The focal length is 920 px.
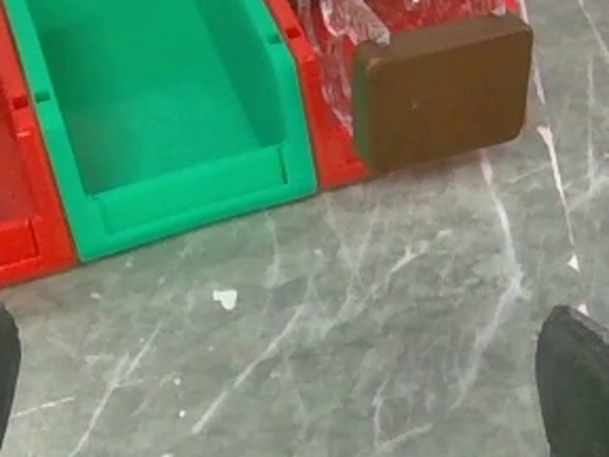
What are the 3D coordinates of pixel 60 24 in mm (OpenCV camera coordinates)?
(-140, -117, 522)

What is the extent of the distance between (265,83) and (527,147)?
0.159 metres

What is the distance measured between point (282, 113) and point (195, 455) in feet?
0.534

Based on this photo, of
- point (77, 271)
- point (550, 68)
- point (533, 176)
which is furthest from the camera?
point (550, 68)

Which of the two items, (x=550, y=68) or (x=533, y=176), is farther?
(x=550, y=68)

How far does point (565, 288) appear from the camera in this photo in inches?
18.24

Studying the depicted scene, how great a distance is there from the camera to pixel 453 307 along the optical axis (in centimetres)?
45.4

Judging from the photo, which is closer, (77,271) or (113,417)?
(113,417)

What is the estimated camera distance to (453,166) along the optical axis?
1.639 ft

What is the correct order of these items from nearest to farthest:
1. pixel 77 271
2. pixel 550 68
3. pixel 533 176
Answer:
pixel 77 271
pixel 533 176
pixel 550 68

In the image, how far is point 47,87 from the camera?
0.412 metres

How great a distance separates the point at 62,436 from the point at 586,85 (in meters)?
0.350

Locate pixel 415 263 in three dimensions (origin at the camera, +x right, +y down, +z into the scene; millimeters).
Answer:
(56, 18, 466)

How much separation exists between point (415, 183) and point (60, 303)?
0.194 m

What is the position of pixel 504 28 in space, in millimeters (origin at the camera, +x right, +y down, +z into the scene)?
(84, -84, 384)

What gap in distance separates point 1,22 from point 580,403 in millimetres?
376

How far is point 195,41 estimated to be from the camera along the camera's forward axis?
20.81 inches

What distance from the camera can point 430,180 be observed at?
0.493m

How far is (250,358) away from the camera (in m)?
0.433

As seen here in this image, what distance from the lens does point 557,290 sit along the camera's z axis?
462 millimetres

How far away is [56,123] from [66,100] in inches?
4.18

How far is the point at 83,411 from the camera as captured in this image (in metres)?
0.416
